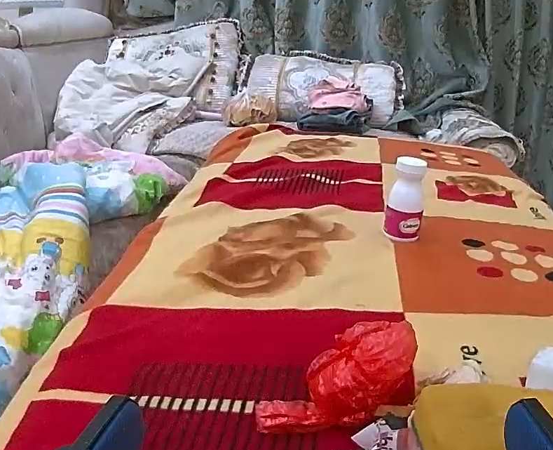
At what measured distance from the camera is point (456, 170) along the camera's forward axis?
87.5 centimetres

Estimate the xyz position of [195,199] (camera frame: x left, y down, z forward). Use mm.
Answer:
(127, -41, 672)

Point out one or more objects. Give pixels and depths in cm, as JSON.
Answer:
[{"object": "pink label", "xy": [403, 226], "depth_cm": 54.3}, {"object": "crumpled red plastic bag", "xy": [354, 374], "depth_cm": 27.2}, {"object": "yellow sponge", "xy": [470, 437], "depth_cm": 16.4}]

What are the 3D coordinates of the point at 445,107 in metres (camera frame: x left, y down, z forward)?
(-0.704, -0.520, 1.709)

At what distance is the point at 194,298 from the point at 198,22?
1.861 metres

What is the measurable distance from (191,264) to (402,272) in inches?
9.52

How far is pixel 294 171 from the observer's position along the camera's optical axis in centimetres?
78.7

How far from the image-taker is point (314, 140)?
1048 millimetres

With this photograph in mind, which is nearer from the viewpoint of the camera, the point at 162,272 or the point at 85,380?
the point at 85,380

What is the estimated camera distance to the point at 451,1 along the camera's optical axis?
5.616 ft

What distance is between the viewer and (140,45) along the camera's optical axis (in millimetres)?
1908

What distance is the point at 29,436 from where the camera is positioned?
26.1 cm

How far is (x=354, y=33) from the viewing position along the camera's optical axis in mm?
1794

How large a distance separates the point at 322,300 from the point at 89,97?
1.554 meters

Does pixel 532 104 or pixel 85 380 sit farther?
pixel 532 104

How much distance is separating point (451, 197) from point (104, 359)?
0.605 meters

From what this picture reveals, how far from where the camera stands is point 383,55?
5.694 ft

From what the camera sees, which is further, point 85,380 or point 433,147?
point 433,147
